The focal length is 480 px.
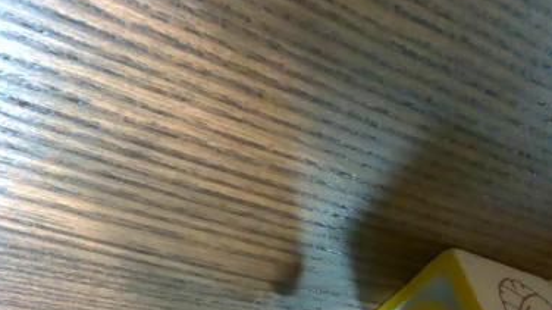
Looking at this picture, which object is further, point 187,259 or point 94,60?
point 187,259

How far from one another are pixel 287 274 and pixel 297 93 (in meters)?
0.043

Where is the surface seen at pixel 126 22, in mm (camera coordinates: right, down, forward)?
(-19, -17, 63)

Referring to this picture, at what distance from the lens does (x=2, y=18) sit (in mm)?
62

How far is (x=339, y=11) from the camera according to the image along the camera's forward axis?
0.065m

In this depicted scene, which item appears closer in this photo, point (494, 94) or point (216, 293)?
point (494, 94)

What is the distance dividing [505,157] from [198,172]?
0.054 meters

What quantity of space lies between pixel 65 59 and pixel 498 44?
0.202 ft

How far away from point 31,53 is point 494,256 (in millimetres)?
94

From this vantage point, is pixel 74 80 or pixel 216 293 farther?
pixel 216 293

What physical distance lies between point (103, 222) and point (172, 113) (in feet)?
0.088

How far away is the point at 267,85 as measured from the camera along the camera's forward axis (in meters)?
0.071

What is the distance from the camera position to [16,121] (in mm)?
71

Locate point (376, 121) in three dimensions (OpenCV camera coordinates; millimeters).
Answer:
(16, -5, 76)

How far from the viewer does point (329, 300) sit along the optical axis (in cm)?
10.5

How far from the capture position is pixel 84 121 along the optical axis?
0.072 metres

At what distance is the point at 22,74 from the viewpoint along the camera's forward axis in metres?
0.067

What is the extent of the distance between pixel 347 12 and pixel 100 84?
0.118ft

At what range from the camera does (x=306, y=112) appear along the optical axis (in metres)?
0.074

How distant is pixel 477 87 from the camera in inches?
2.90

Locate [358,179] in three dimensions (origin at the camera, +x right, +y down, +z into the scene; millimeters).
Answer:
(15, 4, 84)
